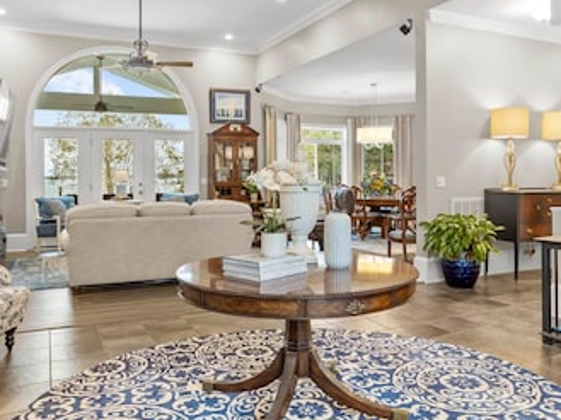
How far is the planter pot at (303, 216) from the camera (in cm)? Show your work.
Edges: (300, 183), (302, 251)
True span ≈ 33.4 cm
Apparent span = sqrt((302 - 300)^2 + (251 - 183)^2) = 68 px
Focal length ≈ 530 px
Distance = focal length * true span / apparent span = 530 * 33.4 / 68 = 260.3 cm
